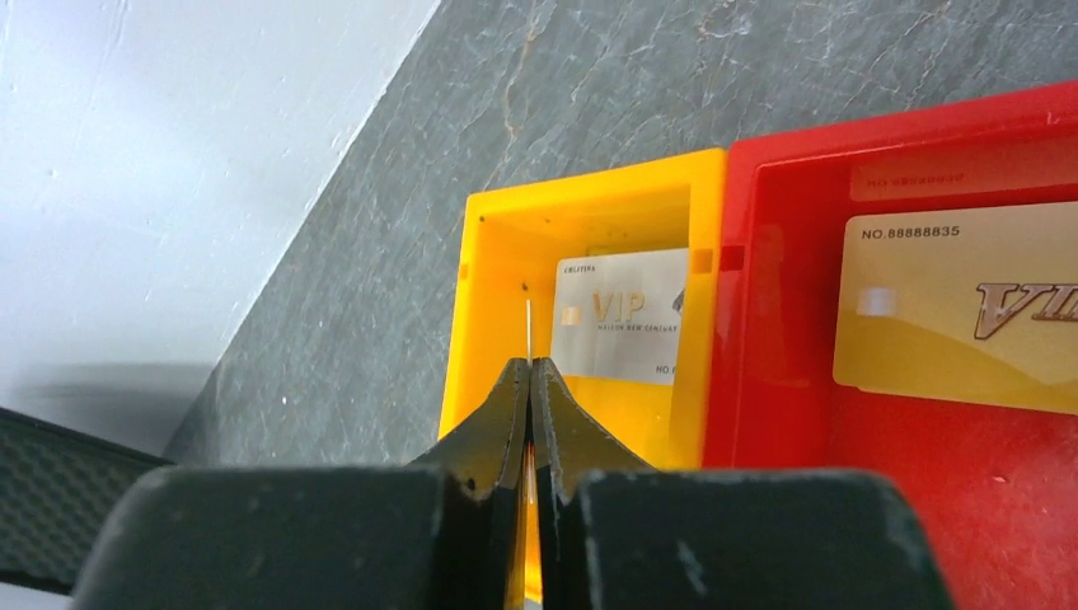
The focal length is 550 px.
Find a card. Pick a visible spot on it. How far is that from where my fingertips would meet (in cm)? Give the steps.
Where the fingertips would meet: at (532, 370), depth ~ 14.9 cm
Card: at (956, 331), depth ~ 15.2 cm
Forward = object depth - fingertip depth = 15.2 - 14.9 = 0.3 cm
Right of the fingertips ~ 11.9 cm
Down from the fingertips ~ -1.0 cm
Distance = sqrt(forward**2 + right**2 + down**2) = sqrt(0.3**2 + 11.9**2 + (-1.0)**2) = 11.9 cm
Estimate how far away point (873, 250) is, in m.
0.169
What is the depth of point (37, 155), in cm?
42.3
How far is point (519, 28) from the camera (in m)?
0.360
